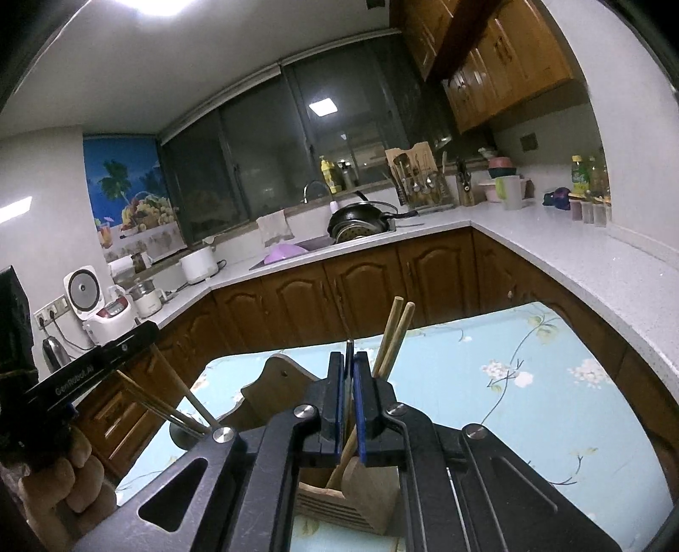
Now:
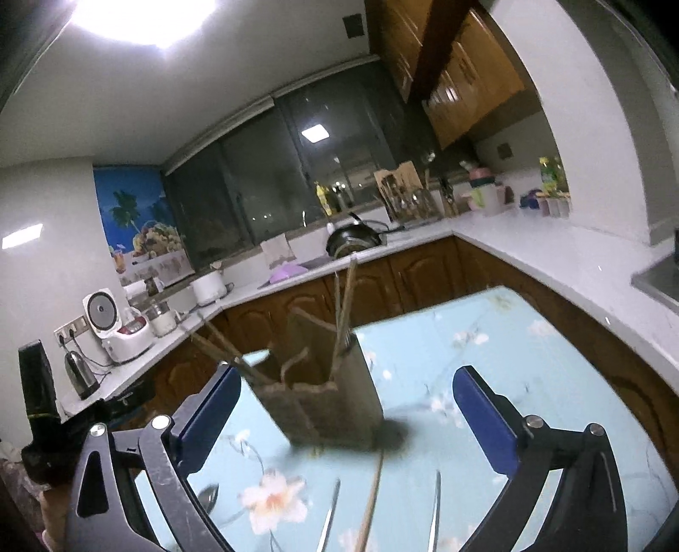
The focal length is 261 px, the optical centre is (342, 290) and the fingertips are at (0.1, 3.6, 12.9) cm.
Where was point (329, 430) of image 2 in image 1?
[330, 516]
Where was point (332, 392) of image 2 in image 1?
[338, 498]
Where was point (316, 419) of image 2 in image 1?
[314, 507]
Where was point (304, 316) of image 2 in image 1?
[292, 364]
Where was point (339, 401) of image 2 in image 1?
[347, 507]
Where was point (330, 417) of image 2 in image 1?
[333, 511]
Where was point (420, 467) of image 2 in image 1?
out of view
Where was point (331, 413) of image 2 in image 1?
[334, 509]
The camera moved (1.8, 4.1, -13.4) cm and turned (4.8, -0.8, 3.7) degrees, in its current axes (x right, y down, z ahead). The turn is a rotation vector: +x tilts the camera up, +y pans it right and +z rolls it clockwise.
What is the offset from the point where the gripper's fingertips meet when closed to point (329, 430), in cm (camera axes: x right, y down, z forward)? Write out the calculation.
In image 1: (330, 516)
Lens distortion: too large to triangulate
Depth by eye ≈ 28.1 cm
Right of the camera ≈ -1.5 cm
Down from the camera ≈ 16.7 cm
From the fingertips = (right, down, depth) − fingertips = (-1.5, 16.7, 28.1) − (0.1, 3.6, 12.9) = (-1.6, 13.1, 15.2) cm
Between the fingers? no
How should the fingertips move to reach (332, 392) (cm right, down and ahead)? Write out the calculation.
In image 1: (338, 498)
Lens distortion: too large to triangulate
Depth by eye ≈ 25.3 cm
Right of the camera ≈ -1.1 cm
Down from the camera ≈ 10.4 cm
From the fingertips = (right, down, depth) − fingertips = (-1.1, 10.4, 25.3) − (0.1, 3.6, 12.9) = (-1.2, 6.8, 12.4) cm
Between the fingers? no
